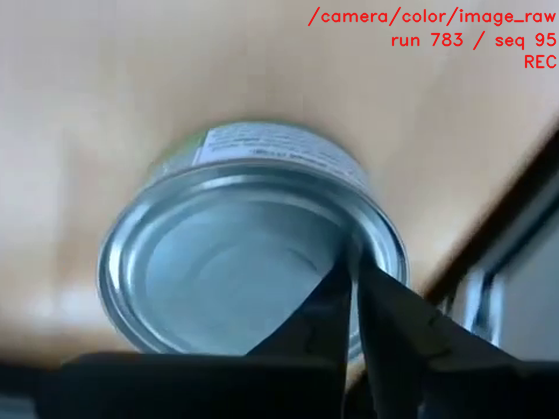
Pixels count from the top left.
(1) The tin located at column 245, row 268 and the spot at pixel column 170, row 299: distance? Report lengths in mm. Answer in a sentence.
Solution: The actual distance between the tin located at column 245, row 268 and the spot at pixel column 170, row 299 is close to 26 millimeters.
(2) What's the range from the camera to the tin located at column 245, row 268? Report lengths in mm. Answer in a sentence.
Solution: The tin located at column 245, row 268 appears at a camera distance of 110 millimeters.
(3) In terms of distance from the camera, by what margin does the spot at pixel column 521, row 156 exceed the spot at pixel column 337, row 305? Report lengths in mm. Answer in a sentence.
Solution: From the camera, the spot at pixel column 521, row 156 is more distant than the spot at pixel column 337, row 305 by 39 millimeters.
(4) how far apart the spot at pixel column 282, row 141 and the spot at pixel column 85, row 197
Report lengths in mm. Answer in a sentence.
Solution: The segment joining the spot at pixel column 282, row 141 and the spot at pixel column 85, row 197 has a length of 69 millimeters.
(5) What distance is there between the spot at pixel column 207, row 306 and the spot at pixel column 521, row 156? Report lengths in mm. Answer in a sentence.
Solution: The spot at pixel column 207, row 306 and the spot at pixel column 521, row 156 sit about 110 millimeters from each other.
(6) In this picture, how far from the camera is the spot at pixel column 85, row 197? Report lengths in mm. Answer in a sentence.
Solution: The z-distance from the camera to the spot at pixel column 85, row 197 is 125 millimeters.
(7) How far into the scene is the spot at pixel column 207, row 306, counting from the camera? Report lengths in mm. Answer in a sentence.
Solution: Seen from the camera, the spot at pixel column 207, row 306 lies at a depth of 118 millimeters.
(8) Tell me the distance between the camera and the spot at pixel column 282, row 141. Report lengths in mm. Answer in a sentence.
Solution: The spot at pixel column 282, row 141 has a depth from the camera of 101 millimeters.
